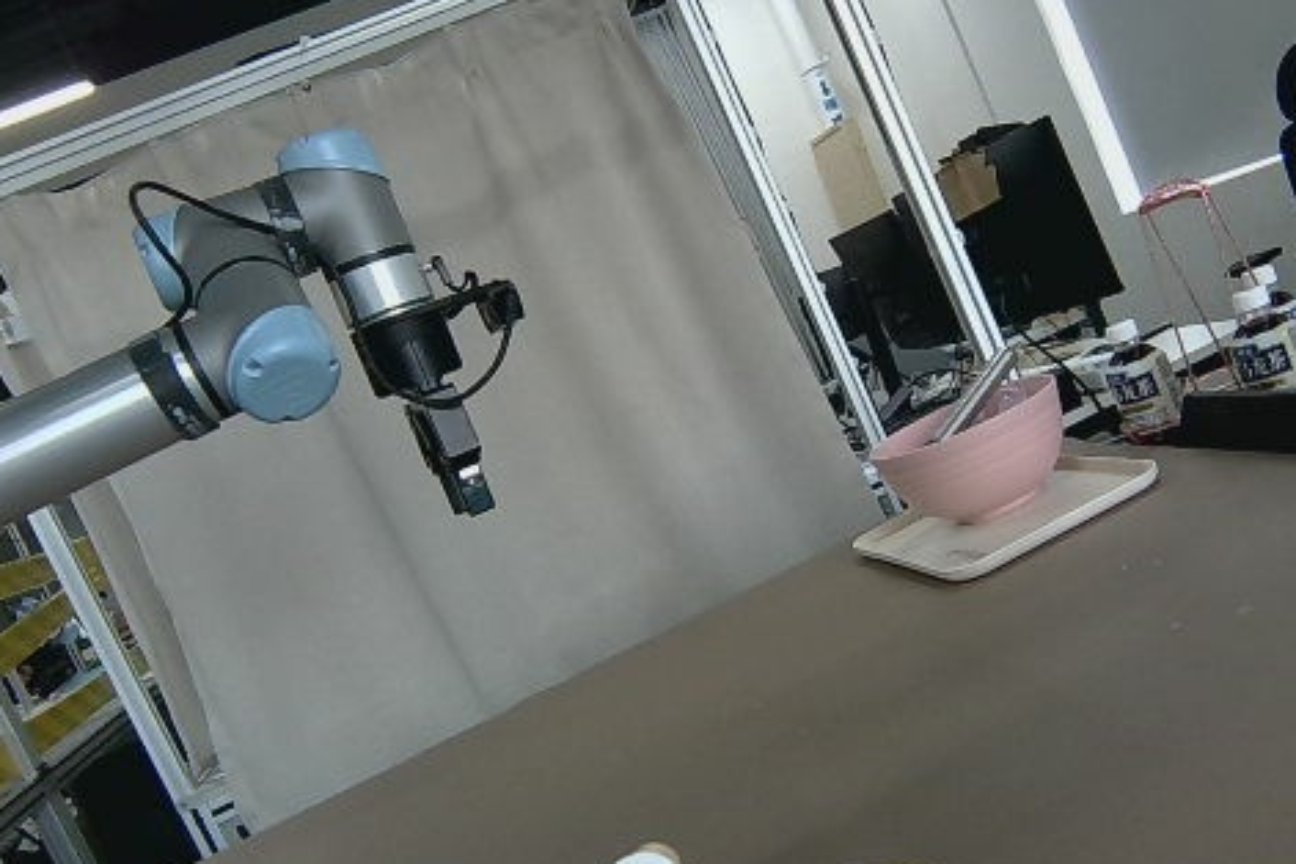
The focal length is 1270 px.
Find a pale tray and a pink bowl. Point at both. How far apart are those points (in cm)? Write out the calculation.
Pale tray: at (1085, 485), depth ≈ 117.8 cm
Pink bowl: at (986, 471), depth ≈ 118.3 cm
Offset across the image ≈ 9.2 cm
Depth offset = 118.3 − 117.8 = 0.5 cm
Distance = √(offset across the image² + depth offset²) = √(9.2² + 0.5²) = 9.2 cm
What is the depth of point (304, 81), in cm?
192.4
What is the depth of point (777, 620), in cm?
120.3
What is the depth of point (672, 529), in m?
1.99
